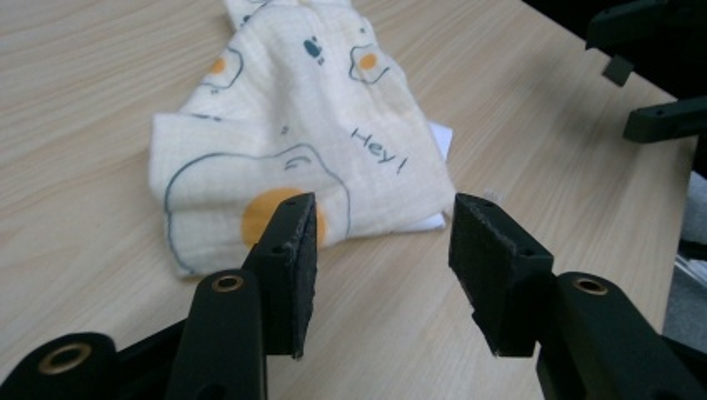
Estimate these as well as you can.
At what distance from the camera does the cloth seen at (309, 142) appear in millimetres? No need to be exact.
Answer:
162mm
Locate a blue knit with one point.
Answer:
I'd need a view that shows the blue knit, and this one doesn't.
